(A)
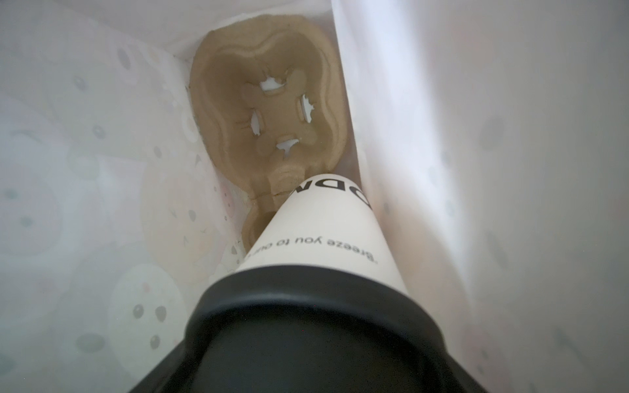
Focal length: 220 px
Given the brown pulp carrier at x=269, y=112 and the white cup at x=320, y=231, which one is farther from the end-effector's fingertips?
the brown pulp carrier
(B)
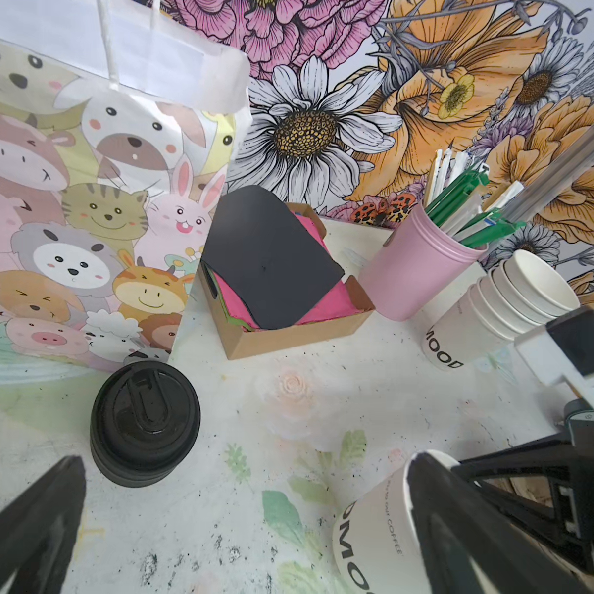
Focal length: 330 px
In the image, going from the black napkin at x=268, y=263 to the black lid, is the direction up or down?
down
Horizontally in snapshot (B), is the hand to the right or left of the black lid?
right
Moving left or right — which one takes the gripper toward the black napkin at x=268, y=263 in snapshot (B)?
right
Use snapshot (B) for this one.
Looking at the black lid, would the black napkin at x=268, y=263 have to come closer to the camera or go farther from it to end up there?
closer
